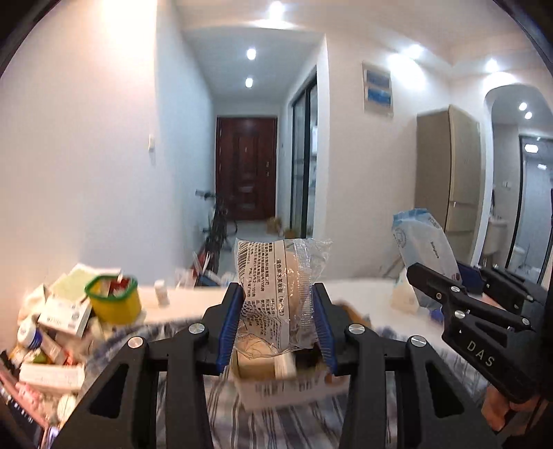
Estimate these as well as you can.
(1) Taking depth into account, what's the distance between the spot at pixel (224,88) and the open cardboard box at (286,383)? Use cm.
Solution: In the real scene, the spot at pixel (224,88) and the open cardboard box at (286,383) are separated by 372.0 cm, point to point.
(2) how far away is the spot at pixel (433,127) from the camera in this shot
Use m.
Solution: In camera coordinates, the spot at pixel (433,127) has a depth of 1.310 m.
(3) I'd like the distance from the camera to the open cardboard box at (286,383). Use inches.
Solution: Looking through the camera, the open cardboard box at (286,383) is about 8.6 in away.
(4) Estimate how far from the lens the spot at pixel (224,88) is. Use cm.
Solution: The z-distance from the camera to the spot at pixel (224,88) is 280.3 cm.
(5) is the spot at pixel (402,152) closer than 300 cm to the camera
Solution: yes
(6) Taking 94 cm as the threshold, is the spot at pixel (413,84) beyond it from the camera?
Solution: yes
